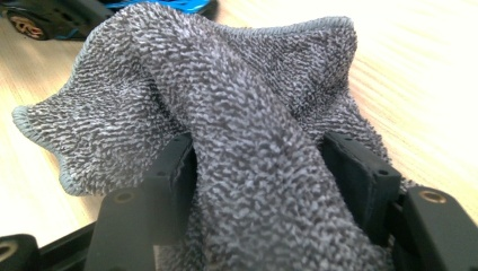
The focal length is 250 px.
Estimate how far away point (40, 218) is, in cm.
11.1
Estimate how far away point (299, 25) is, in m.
0.114
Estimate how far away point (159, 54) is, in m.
0.087
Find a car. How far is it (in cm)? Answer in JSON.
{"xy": [45, 19], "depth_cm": 14.8}
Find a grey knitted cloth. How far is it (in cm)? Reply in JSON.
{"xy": [176, 75], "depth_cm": 8.4}
